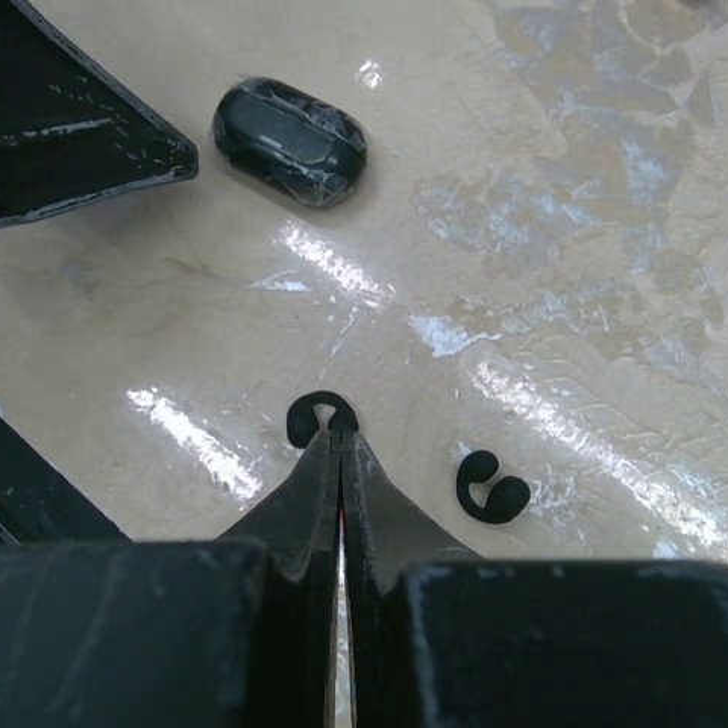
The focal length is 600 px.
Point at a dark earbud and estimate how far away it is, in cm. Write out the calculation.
Position in the image: (508, 496)
Endpoints: (460, 465), (517, 516)
Size in the image = √((517 − 460)² + (516 − 465)²) = 76 px
Physical size ≈ 2.6 cm
Depth = focal length × physical size ÷ size in the image = 600 × 2.6 ÷ 76 = 20.5 cm
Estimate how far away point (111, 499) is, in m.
0.243
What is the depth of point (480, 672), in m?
0.029
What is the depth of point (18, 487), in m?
0.251
